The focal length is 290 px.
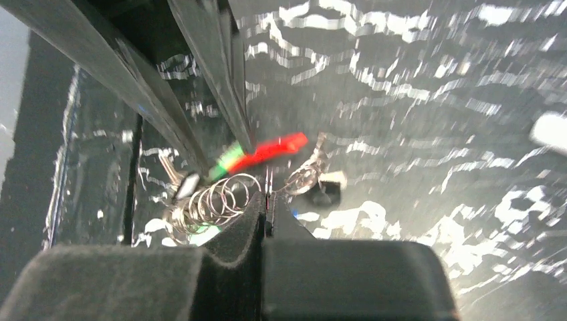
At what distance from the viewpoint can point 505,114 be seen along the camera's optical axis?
0.255m

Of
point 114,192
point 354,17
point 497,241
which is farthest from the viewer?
point 354,17

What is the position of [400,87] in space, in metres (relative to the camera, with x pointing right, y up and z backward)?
(0.108, 0.071, -0.267)

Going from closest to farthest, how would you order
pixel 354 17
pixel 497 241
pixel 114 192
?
pixel 497 241, pixel 114 192, pixel 354 17

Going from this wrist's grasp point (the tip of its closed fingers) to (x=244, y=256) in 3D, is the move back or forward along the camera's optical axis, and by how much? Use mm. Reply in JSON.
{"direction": "back", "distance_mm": 85}

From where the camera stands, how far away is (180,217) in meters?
0.238

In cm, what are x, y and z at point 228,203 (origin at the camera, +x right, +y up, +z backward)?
(-4.7, -3.4, -24.6)

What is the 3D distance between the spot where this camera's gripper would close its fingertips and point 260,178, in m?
0.105

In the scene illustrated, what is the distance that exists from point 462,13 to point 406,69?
0.280 ft

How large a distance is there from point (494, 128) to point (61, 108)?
405mm

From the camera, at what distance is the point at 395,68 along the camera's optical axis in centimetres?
27.2

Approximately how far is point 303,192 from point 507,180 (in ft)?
0.564

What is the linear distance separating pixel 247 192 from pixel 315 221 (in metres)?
0.063

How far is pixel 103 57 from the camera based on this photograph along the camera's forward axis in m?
0.119

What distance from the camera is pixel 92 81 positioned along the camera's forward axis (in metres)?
0.290

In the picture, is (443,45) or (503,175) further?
(443,45)

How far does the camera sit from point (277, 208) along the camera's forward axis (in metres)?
0.114

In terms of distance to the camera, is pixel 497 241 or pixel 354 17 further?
pixel 354 17

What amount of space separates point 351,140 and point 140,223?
0.651 ft

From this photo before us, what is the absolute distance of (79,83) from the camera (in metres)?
0.289

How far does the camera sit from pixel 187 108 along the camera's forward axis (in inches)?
10.81

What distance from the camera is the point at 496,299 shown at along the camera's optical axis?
8.68 inches

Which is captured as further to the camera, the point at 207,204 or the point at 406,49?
the point at 406,49

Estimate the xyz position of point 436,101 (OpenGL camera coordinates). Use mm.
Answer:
(139, 56, -262)

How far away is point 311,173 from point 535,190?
186mm

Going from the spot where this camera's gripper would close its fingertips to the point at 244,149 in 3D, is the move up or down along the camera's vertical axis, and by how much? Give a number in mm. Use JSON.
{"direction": "up", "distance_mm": 25}

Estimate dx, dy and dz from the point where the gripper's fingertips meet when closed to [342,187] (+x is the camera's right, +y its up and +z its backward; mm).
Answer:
(57, -3, -99)
